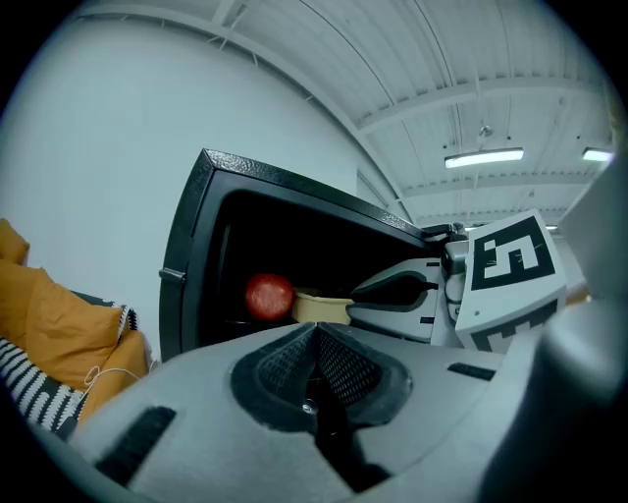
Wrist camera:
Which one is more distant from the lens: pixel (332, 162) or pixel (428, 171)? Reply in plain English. My answer is pixel (428, 171).
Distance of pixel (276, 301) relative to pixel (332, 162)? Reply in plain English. approx 1529 millimetres
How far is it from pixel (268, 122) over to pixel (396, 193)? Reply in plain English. Close to 2723 millimetres.
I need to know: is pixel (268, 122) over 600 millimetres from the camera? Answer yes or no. Yes
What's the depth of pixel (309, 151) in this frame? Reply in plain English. Roughly 1128 millimetres from the viewpoint.
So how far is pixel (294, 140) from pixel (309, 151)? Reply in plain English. Straight line: 164 millimetres.
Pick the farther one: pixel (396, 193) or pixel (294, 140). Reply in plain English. Pixel (396, 193), I'd say.
